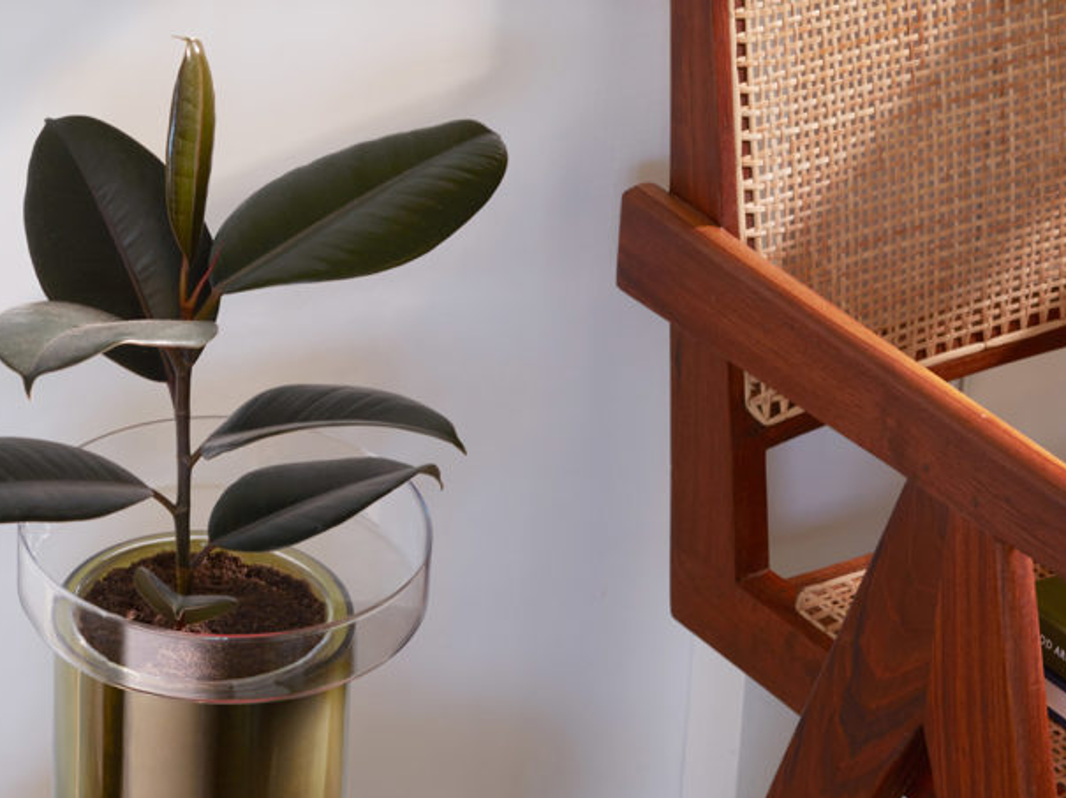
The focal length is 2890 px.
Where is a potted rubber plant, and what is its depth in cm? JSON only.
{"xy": [207, 548], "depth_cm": 148.9}
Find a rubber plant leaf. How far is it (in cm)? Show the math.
Location: (360, 208)
Edges: (212, 272), (504, 152)
Size in pixels = sqrt((504 - 212)**2 + (272 - 152)**2) = 316 px
Real size ~ 15.9 cm
Distance = focal length * real size / size in pixels = 2890 * 15.9 / 316 = 145.4 cm
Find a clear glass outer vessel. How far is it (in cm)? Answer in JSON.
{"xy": [208, 751], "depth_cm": 147.4}
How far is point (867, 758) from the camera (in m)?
1.737
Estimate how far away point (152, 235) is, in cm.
147.6
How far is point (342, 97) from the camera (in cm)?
172.1
